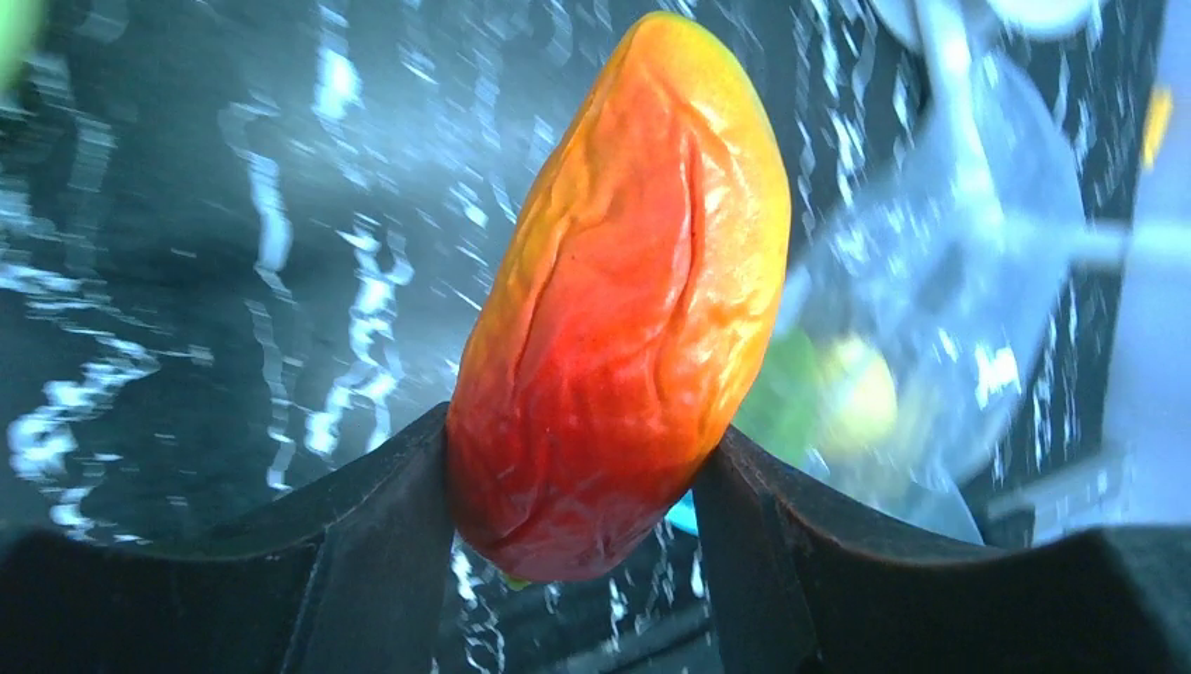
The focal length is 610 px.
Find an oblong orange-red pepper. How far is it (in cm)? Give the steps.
Pixel: (610, 364)
Edge pixels: (504, 258), (759, 364)
Apparent size = √((759 − 504)² + (364 − 258)²) = 276 px
True size ≈ 5.3 cm
Depth = focal length × true size ÷ apparent size = 610 × 5.3 ÷ 276 = 11.7 cm
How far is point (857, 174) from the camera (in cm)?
41.7
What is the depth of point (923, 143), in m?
0.441
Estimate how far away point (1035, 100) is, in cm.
48.8
